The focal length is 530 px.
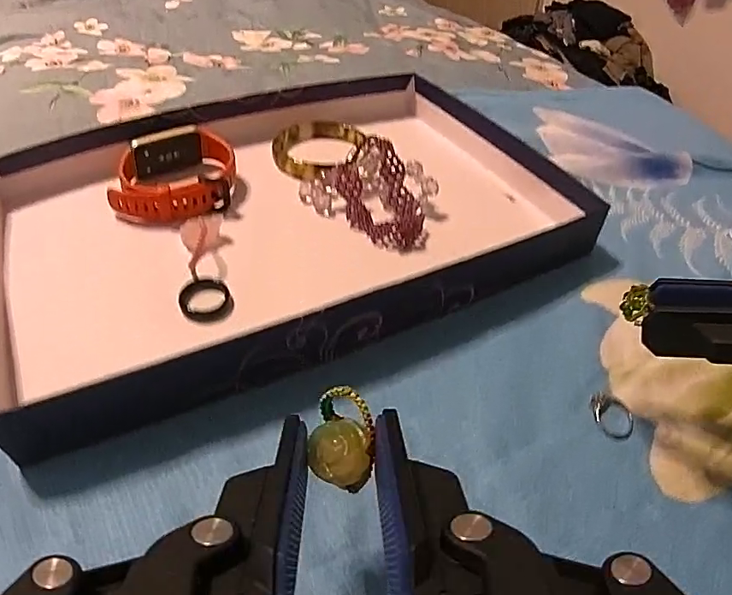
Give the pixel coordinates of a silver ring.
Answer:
(611, 417)

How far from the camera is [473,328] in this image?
226 millimetres

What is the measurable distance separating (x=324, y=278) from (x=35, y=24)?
2.759 feet

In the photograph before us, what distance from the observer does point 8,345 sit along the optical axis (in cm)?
18.8

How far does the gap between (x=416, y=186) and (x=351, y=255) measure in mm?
79

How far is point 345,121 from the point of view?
1.143 feet

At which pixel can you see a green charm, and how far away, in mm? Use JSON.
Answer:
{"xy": [634, 303], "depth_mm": 174}

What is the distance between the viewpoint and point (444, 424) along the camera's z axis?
189 millimetres

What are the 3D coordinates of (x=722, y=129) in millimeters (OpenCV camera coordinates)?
(1128, -520, 1320)

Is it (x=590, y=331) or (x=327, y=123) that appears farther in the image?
(x=327, y=123)

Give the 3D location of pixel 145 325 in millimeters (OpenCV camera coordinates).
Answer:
(-91, 12, 206)

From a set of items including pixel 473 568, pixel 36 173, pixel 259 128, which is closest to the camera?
pixel 473 568

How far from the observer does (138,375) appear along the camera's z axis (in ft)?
0.506

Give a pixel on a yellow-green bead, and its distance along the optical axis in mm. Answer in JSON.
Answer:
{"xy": [339, 456], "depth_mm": 120}

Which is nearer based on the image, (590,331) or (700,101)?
(590,331)

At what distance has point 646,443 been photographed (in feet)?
0.618

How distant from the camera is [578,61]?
1.442 meters

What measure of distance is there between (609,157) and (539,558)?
1.216 ft

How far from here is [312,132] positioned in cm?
33.2

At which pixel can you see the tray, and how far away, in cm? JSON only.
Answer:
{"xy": [297, 341], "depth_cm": 18.5}

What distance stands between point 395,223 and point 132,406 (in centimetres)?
15.8
